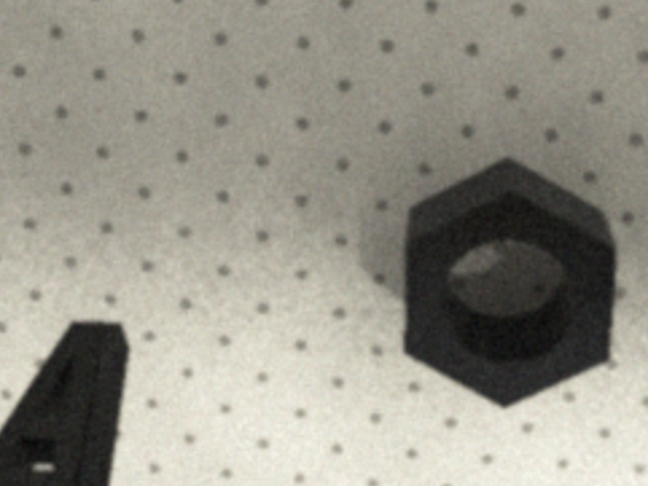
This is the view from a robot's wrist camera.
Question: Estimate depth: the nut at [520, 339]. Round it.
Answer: Around 22 cm

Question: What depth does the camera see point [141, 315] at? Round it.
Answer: Around 24 cm

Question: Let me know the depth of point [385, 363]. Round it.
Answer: Around 24 cm

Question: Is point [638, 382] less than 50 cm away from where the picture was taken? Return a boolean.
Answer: True

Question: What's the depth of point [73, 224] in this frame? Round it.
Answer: Around 24 cm

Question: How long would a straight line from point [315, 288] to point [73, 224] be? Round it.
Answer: Around 5 cm

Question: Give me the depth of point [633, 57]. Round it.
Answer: Around 21 cm

